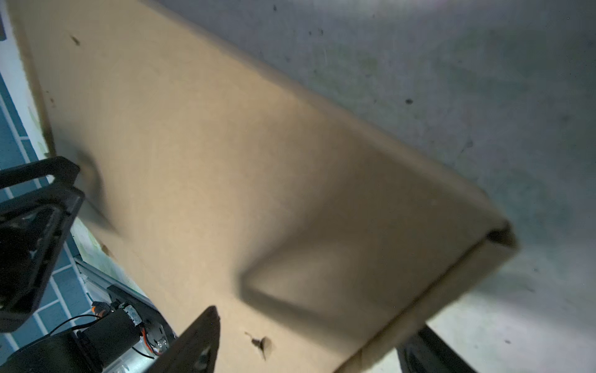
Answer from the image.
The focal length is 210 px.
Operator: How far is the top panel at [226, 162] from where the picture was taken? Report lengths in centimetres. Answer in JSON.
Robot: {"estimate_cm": 8.3}
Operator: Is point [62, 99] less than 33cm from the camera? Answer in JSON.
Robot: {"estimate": true}
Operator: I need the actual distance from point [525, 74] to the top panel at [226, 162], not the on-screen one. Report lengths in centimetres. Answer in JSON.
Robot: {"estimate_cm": 11.1}
